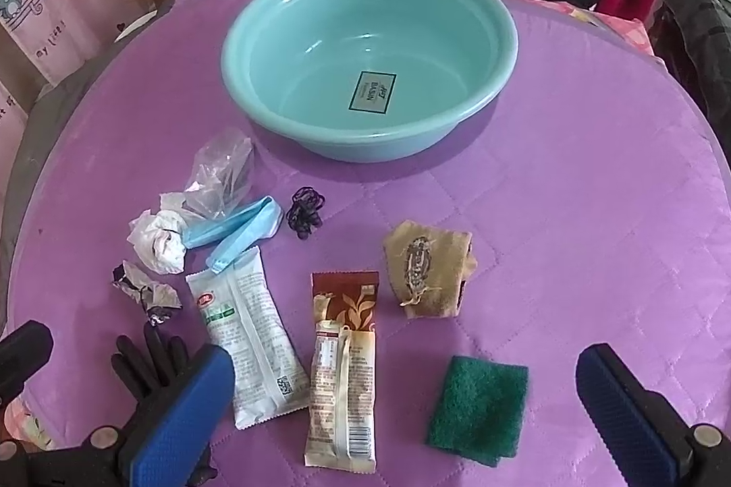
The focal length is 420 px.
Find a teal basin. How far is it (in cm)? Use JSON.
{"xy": [362, 59], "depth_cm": 44.5}
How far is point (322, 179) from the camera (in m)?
0.384
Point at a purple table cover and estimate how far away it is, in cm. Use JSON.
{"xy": [590, 190], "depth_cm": 37.1}
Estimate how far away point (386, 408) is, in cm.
29.8
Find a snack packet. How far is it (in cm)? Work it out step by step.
Position in the image: (343, 297)
Endpoints: (311, 371), (373, 372)
Apparent span = √((373 - 311)² + (372 - 371)²) = 62 px
Actual span ≈ 4.7 cm
Distance = focal length · actual span / apparent span = 420 · 4.7 / 62 = 31.8 cm
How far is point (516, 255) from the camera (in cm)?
34.7
